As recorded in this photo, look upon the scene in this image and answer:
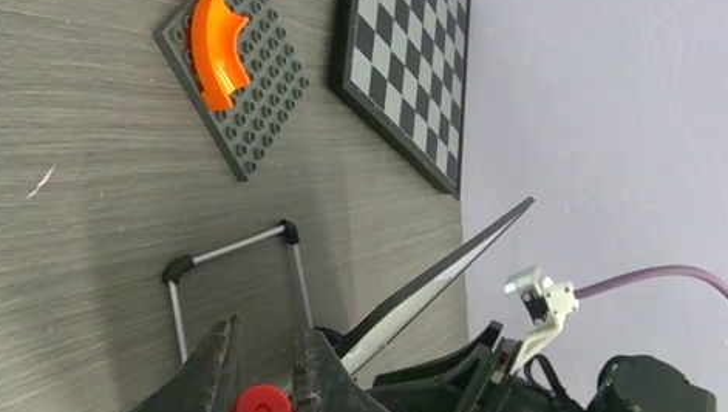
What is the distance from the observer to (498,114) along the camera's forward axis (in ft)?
3.130

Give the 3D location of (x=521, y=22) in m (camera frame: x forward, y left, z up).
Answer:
(0.937, -0.204, 0.241)

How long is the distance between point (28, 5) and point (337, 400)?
334 millimetres

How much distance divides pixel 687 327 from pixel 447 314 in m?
0.281

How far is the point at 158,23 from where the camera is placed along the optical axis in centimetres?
43.4

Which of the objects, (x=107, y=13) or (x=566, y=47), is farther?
(x=566, y=47)

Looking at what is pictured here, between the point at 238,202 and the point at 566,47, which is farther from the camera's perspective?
the point at 566,47

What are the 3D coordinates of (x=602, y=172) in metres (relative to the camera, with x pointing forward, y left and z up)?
(0.901, -0.298, 0.041)

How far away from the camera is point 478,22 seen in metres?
0.961

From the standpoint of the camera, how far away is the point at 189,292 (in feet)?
1.452

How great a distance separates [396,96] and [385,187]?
96 mm

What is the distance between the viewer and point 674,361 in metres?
0.870

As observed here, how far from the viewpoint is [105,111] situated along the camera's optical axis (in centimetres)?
38.8

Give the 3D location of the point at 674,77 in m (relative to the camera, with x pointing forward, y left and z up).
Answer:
(0.861, -0.365, 0.151)

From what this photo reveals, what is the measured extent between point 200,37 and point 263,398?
37.5cm

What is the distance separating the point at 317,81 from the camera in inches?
24.13

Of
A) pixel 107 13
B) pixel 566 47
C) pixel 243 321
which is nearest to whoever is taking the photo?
pixel 107 13

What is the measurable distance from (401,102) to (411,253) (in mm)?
175

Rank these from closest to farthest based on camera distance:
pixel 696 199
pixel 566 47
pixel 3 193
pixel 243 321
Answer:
pixel 3 193
pixel 243 321
pixel 696 199
pixel 566 47

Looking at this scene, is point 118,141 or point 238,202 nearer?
point 118,141

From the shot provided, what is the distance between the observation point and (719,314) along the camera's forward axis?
85.0 cm

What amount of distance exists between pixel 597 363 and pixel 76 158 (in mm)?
756

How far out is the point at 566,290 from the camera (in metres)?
0.510
